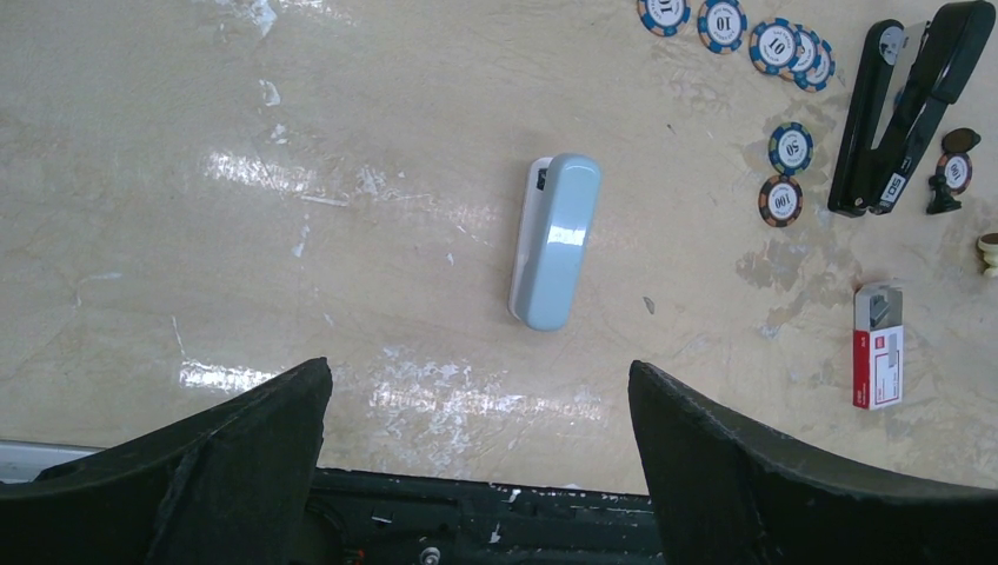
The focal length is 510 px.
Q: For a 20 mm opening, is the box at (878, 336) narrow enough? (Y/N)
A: N.
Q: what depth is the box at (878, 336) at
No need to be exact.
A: 410 mm.
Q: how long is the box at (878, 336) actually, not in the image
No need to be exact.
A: 103 mm.
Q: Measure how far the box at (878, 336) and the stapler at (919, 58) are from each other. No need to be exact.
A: 210 mm.
